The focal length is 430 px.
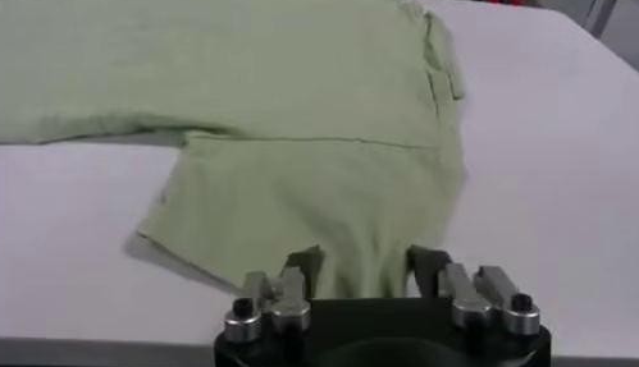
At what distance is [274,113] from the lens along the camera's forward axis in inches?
13.79

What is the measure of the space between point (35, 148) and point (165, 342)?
0.184 meters

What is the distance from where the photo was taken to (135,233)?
25.4cm

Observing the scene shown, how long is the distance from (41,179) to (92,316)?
0.116 meters

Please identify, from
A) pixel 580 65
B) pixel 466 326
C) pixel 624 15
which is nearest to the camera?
pixel 466 326

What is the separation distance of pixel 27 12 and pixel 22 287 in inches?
14.94

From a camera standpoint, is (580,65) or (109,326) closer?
(109,326)

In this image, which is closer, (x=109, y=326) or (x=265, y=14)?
(x=109, y=326)

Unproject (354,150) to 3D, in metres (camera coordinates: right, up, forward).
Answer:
(0.026, 0.025, 0.317)

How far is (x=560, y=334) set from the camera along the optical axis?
215mm

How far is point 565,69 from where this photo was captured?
47.7cm

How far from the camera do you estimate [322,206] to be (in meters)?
0.264

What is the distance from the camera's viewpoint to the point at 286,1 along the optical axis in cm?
56.0

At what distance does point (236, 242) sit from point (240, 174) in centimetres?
5.7

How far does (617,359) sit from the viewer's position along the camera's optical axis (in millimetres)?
208

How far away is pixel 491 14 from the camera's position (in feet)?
1.983

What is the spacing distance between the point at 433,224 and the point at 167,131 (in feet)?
0.684

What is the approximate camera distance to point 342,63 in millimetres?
431

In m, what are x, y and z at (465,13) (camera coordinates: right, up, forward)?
(0.215, 0.251, 0.599)

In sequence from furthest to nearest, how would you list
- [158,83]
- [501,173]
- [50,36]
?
1. [50,36]
2. [158,83]
3. [501,173]

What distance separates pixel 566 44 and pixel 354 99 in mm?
368

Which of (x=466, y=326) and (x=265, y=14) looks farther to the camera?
(x=265, y=14)

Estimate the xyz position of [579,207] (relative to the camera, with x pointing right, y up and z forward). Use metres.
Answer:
(0.189, -0.018, 0.292)
